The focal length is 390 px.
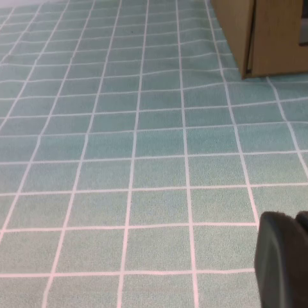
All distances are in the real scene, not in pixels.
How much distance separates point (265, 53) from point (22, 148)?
0.254m

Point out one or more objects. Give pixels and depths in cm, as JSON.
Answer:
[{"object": "shoe box", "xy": [277, 35], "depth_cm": 38.3}]

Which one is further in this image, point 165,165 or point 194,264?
point 165,165

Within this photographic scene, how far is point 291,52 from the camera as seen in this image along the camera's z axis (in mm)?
394

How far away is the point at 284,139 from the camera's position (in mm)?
341

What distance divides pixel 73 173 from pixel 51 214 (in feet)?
0.151

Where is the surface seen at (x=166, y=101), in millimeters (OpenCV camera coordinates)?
(13, -54, 400)

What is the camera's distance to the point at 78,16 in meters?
0.602

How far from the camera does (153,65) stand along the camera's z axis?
0.461 m

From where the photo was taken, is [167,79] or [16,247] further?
[167,79]

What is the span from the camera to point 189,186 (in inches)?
12.03

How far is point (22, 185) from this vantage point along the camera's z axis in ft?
1.047

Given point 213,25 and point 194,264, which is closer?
point 194,264

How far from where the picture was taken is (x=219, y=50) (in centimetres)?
47.3

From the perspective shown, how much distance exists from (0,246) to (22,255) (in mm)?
20

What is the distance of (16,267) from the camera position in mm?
258

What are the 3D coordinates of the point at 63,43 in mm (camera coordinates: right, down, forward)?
(-124, -151, 530)

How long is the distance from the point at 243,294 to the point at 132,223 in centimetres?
8.9
